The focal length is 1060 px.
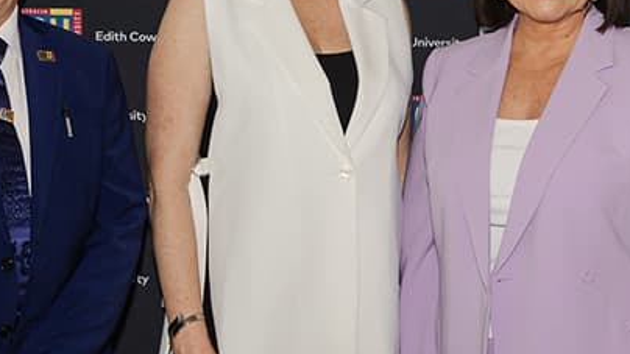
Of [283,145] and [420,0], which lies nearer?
[283,145]

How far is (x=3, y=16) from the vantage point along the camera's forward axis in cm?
248

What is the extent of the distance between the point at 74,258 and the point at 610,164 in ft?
4.04

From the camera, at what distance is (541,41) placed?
2511 millimetres

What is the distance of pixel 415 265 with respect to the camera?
102 inches

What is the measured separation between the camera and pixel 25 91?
2.43 m

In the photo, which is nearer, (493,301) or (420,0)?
(493,301)

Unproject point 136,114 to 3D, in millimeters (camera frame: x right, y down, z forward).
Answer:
(-611, -216, 3701)

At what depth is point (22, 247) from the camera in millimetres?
2377

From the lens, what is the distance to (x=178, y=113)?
8.24 feet

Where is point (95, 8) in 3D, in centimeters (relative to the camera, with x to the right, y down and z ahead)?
(-73, -57, 361)

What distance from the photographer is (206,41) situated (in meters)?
2.51

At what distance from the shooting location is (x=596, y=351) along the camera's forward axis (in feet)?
7.54

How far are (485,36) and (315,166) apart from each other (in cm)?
58

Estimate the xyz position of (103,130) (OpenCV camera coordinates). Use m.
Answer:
(-0.50, -0.11, 2.54)

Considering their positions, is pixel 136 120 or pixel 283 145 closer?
pixel 283 145

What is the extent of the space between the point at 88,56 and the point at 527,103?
3.45ft

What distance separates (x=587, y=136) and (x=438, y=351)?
63 cm

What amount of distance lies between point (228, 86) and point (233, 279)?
0.45 m

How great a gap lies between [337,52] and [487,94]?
377 millimetres
